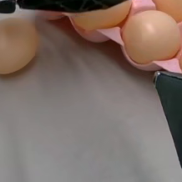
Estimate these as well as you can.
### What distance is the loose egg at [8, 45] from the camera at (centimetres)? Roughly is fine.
23 centimetres

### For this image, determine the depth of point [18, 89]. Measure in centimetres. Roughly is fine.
25 centimetres

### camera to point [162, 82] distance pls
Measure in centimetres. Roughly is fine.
11 centimetres

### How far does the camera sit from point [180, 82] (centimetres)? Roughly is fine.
10 centimetres

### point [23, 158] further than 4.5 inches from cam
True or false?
true

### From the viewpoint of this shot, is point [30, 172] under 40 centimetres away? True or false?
true

